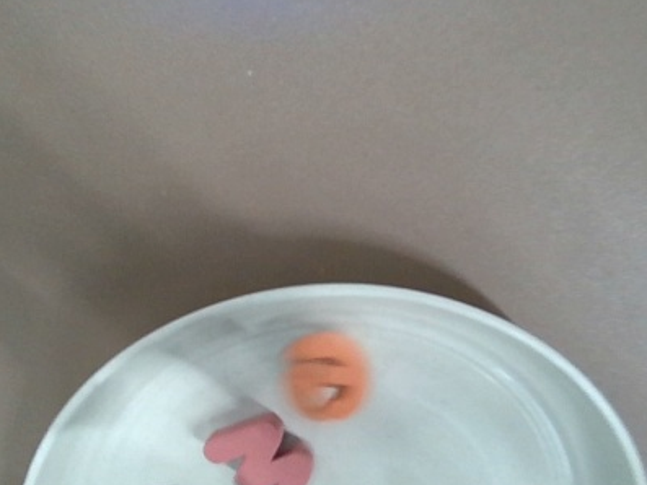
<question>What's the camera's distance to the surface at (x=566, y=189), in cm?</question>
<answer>Close to 18.6cm.</answer>
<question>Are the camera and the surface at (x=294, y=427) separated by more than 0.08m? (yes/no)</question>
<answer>Yes</answer>
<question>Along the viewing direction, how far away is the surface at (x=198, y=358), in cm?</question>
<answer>The camera is 18.2cm from the surface at (x=198, y=358).</answer>
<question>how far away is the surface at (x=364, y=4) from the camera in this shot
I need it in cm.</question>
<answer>17.2cm.</answer>
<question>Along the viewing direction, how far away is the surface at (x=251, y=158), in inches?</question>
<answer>About 7.1in.</answer>
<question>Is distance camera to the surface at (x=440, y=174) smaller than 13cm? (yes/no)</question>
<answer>No</answer>
